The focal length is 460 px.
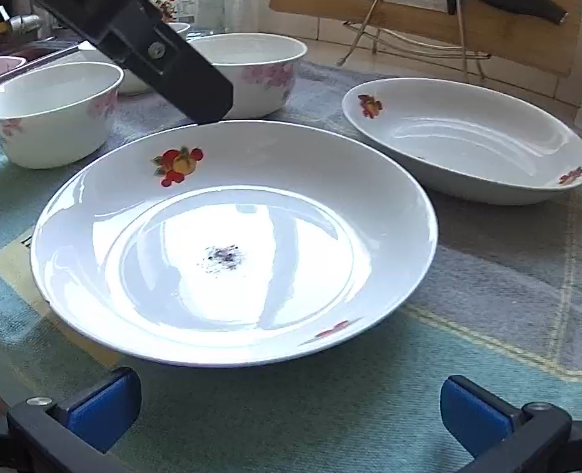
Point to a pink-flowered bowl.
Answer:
(52, 109)

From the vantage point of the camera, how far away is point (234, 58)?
0.398 meters

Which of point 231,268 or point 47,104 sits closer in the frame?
point 231,268

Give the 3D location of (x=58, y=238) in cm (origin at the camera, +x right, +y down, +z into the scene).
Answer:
(-10.9, 0.0, 20.1)

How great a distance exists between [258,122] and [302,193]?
5.5cm

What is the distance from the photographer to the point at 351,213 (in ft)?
0.781

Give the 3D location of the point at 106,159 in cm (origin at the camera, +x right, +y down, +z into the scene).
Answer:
(-10.3, -4.4, 24.5)

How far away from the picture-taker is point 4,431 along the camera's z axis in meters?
0.074

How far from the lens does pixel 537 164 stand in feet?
0.996

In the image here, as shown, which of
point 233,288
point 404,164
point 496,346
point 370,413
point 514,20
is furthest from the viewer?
point 514,20

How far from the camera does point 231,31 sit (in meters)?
0.608

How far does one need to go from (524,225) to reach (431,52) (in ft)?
1.188

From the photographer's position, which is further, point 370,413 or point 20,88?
point 20,88

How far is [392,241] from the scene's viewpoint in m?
0.209

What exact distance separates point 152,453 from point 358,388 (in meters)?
0.078

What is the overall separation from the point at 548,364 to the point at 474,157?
0.179m

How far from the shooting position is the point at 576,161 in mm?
279

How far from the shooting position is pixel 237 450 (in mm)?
143
